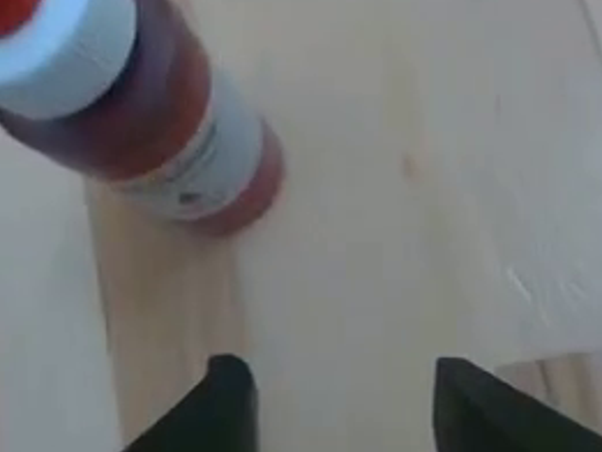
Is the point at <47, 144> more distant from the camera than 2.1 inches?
Yes
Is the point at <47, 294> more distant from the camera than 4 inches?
Yes
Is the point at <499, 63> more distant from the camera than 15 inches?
No
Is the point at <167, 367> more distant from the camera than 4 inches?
Yes
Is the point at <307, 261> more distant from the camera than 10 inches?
No
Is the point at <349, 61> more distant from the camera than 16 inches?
No
